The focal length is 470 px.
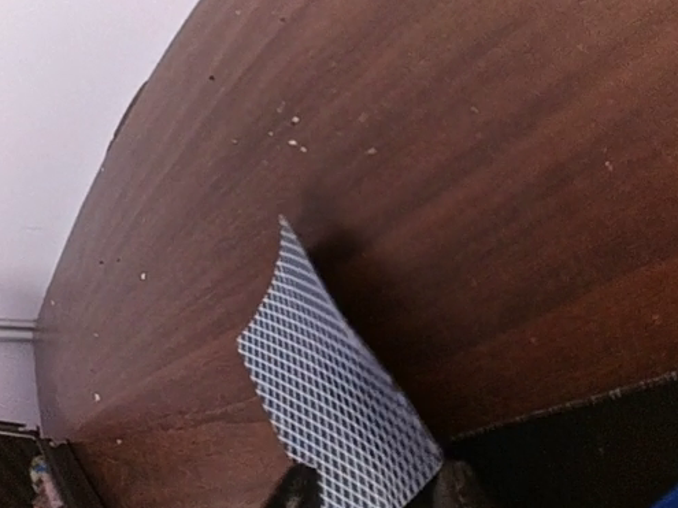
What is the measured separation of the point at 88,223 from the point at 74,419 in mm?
185

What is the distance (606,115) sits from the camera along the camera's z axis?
0.08 m

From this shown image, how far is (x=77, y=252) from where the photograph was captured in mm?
382

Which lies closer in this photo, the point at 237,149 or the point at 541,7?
the point at 541,7

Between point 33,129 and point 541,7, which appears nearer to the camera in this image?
point 541,7

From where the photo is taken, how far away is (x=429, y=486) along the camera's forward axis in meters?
0.10

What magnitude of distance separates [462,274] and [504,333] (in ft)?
0.06

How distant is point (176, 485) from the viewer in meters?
0.21

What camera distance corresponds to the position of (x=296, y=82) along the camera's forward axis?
16.0cm

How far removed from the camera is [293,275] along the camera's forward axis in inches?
5.42

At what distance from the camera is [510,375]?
95 mm

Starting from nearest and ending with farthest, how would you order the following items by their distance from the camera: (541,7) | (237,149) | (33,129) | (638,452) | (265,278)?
(638,452)
(541,7)
(265,278)
(237,149)
(33,129)

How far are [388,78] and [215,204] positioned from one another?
0.10 m

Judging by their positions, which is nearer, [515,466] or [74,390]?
[515,466]

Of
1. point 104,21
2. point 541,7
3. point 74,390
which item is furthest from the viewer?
point 74,390

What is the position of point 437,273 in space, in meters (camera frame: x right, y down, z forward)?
(0.024, 0.005, 0.111)

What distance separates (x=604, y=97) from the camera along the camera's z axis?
83 mm

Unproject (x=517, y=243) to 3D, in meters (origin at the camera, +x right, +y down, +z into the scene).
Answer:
(0.039, -0.002, 0.097)

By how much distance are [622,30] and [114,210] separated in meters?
0.31

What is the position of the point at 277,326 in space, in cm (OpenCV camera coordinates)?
(-1.9, 2.2, 13.8)

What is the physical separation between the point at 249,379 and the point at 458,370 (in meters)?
0.09

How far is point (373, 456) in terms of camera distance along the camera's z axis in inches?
4.28

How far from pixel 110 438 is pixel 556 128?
33.1 centimetres
